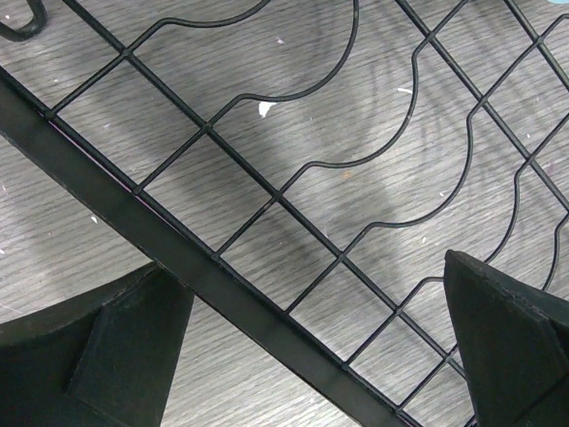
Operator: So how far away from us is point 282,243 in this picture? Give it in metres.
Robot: Somewhere near 0.187 metres.
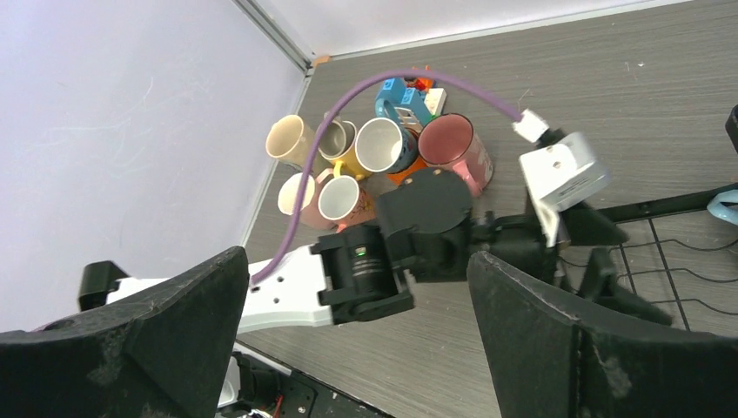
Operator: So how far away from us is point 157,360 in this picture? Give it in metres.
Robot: Somewhere near 0.084 metres.
